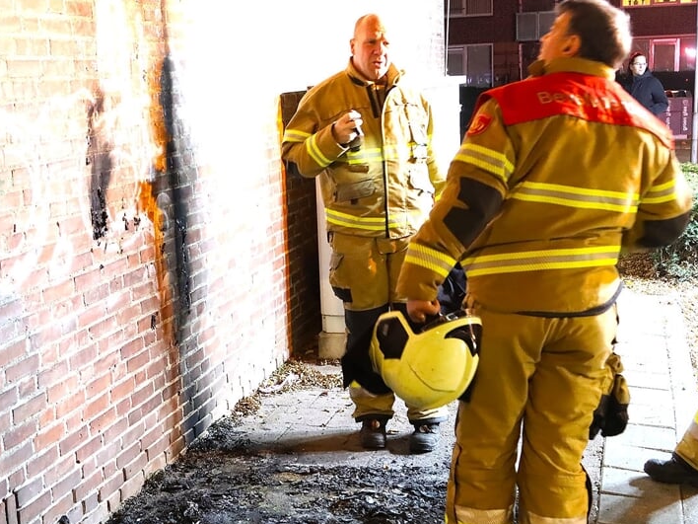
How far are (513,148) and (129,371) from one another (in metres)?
2.39

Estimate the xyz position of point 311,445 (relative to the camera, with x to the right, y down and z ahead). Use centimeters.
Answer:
(-22, 108, 538)

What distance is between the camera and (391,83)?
528cm

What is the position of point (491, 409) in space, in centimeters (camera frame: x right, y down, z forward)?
(54, 56, 350)

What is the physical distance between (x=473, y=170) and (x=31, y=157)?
186cm

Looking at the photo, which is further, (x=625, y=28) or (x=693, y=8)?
(x=693, y=8)

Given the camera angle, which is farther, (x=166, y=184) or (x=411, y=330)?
(x=166, y=184)

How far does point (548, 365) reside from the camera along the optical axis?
3503 mm

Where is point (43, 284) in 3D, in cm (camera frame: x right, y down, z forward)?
(-132, 10, 396)

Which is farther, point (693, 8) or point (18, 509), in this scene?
point (693, 8)

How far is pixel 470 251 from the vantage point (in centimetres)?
361

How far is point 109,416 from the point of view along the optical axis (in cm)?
449

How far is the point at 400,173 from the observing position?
5294 mm

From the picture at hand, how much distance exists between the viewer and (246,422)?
5746mm

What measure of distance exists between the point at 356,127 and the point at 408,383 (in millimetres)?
1909

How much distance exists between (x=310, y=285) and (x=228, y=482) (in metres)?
2.64

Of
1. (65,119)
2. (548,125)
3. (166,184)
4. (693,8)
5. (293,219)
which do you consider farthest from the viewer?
(693,8)

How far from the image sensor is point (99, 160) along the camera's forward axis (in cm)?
434

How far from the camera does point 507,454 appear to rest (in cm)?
356

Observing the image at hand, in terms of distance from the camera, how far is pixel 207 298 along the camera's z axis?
5.55 metres

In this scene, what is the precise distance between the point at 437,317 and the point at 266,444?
2.23 meters

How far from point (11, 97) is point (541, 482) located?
261cm

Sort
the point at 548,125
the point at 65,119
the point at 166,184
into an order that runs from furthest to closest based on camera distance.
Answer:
the point at 166,184
the point at 65,119
the point at 548,125
